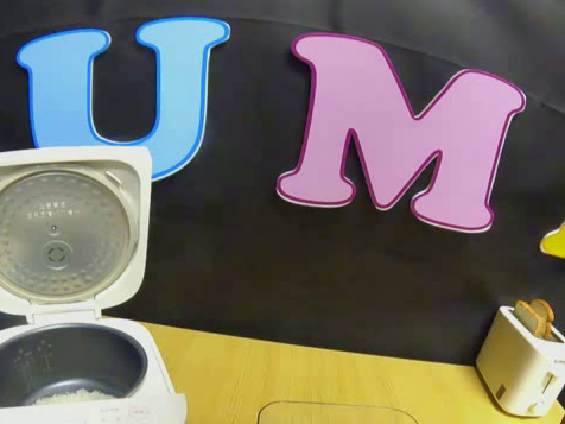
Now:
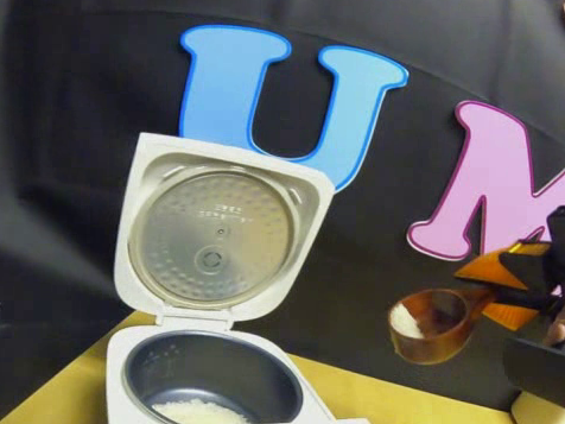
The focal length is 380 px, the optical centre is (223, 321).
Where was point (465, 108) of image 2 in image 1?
[302, 43]
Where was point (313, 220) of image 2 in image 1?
[141, 196]
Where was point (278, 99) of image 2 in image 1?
[110, 87]
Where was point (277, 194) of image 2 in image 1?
[95, 180]
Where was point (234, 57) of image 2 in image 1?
[62, 61]
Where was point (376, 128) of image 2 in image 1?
[210, 88]
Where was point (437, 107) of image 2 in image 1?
[273, 50]
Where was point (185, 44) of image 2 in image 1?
[20, 61]
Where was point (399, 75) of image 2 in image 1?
[220, 30]
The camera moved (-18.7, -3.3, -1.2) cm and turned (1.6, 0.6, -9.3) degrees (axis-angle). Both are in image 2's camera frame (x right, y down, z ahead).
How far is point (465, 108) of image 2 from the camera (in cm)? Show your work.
Match in image 1: (302, 43)
Lens distortion: too large to triangulate
Depth by eye ≈ 38.5 cm
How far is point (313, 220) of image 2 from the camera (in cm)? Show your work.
Match in image 1: (141, 196)
Lens distortion: too large to triangulate
Depth by eye ≈ 44.4 cm
